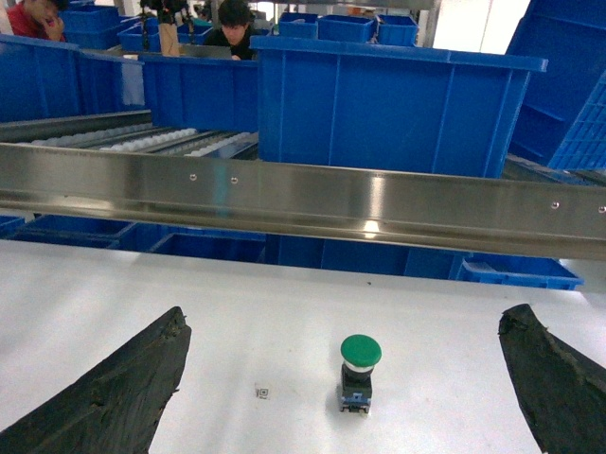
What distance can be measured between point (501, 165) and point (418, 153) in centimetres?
10.6

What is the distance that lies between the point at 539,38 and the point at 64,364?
84.1 centimetres

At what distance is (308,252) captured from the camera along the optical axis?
2.837ft

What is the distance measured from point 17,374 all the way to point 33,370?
1.5 cm

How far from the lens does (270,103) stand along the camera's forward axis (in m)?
0.48

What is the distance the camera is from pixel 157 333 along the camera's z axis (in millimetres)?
85

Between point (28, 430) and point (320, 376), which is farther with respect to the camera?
point (320, 376)

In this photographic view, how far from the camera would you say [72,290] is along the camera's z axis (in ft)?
1.73

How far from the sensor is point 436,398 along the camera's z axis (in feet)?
1.30

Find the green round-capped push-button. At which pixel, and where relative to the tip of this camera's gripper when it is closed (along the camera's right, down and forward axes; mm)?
[359, 371], offset (35, 108, 255)

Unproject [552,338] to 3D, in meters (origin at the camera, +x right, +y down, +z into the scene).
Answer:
(0.054, 0.024, 0.086)

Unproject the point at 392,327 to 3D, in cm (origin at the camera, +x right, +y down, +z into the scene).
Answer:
(10.2, 12.3, 48.8)

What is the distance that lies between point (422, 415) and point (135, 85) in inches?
45.56

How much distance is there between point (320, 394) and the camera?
0.40 m

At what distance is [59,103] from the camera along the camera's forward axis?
873mm

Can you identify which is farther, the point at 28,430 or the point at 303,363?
the point at 303,363

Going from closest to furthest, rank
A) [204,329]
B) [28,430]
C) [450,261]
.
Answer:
[28,430]
[204,329]
[450,261]

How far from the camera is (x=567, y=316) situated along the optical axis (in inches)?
20.81
